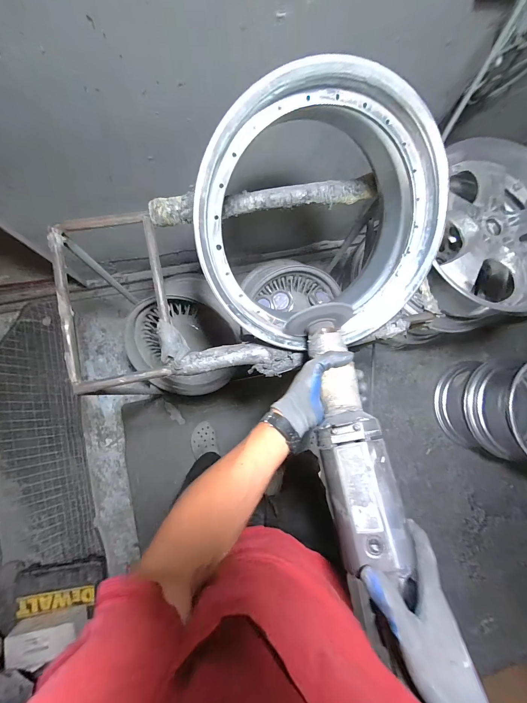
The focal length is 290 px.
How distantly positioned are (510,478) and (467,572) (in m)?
0.440

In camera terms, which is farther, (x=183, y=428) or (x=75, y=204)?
(x=183, y=428)

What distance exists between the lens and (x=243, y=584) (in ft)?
0.943

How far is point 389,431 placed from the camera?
1.294 metres

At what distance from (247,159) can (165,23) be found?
1.082 ft

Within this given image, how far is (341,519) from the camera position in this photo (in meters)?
0.384

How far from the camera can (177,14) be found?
497mm

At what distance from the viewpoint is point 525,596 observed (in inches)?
50.74

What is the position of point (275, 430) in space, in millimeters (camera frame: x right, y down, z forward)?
(17, 115, 425)

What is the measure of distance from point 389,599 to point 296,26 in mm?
911

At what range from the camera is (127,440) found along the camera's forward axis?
119.6 centimetres

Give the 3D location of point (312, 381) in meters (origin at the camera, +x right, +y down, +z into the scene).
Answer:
(0.077, 0.047, 0.456)

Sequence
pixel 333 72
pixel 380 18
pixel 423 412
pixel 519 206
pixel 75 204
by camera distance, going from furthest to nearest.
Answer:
pixel 423 412
pixel 519 206
pixel 75 204
pixel 380 18
pixel 333 72

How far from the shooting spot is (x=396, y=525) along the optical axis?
368 mm

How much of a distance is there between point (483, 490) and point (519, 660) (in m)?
0.700

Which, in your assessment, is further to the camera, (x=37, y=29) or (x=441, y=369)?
(x=441, y=369)

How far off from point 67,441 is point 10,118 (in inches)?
41.69

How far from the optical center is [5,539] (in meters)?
1.064

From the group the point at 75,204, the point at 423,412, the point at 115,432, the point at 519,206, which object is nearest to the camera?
the point at 75,204

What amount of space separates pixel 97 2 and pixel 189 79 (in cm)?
16.7

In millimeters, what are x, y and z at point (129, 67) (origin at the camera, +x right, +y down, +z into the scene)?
(-246, -519, 534)

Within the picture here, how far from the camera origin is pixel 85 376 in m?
1.200
